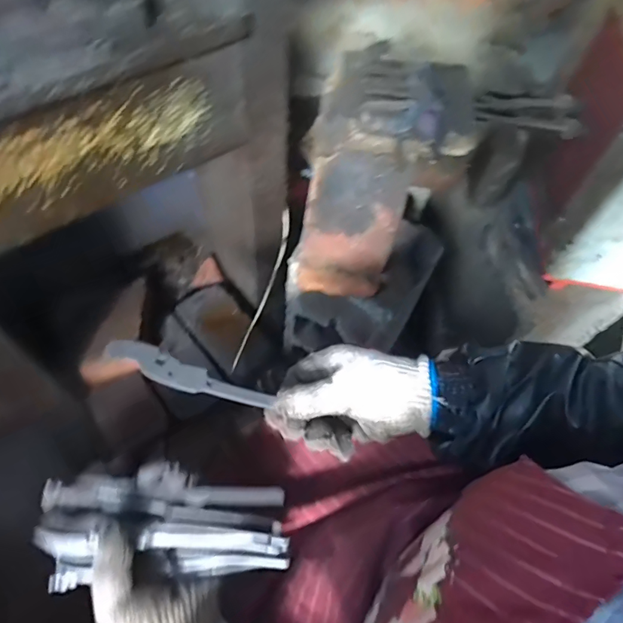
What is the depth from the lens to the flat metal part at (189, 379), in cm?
36.9
